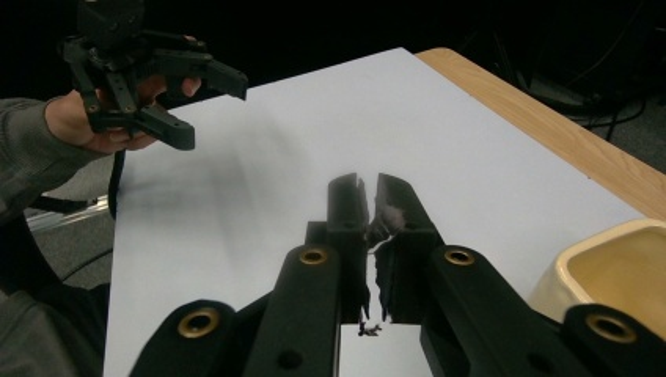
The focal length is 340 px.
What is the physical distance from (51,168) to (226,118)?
24.3 centimetres

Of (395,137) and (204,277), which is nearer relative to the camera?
(204,277)

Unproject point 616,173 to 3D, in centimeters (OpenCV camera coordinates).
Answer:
(33.2, -1.7, 39.6)

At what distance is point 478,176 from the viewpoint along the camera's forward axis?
1.262ft

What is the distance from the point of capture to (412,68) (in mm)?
576

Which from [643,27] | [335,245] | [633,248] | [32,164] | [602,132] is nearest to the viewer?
[335,245]

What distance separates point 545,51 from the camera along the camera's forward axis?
1.370m

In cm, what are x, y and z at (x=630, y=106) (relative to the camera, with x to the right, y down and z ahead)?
(124.4, -34.3, 141.4)

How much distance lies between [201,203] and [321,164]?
14.9cm

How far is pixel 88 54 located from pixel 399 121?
13.86 inches

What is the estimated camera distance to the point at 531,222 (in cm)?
33.5

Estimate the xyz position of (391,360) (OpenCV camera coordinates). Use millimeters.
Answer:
(45, 131, 259)

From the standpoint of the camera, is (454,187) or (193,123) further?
(193,123)

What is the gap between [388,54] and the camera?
2.042 feet

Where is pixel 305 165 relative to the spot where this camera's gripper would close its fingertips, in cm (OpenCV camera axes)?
(-4.2, -3.4, 31.4)

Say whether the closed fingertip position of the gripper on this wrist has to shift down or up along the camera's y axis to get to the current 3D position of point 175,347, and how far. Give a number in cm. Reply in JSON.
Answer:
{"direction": "down", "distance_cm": 1.8}

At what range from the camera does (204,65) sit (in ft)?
1.001

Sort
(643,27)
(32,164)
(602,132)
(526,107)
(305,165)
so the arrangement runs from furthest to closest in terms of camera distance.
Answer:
(602,132), (643,27), (526,107), (305,165), (32,164)

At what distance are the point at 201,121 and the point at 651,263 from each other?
1.726 ft

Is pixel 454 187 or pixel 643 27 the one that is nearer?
pixel 454 187

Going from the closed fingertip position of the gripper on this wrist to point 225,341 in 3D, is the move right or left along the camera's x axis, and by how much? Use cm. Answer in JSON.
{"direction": "left", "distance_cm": 2.6}

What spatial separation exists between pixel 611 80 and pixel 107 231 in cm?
195.2

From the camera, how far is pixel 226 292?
0.313 meters

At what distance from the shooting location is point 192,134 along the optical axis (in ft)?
0.811

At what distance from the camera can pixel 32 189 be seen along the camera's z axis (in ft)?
1.080

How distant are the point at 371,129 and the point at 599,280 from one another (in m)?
0.303

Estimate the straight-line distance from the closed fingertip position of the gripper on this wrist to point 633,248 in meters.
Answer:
0.202
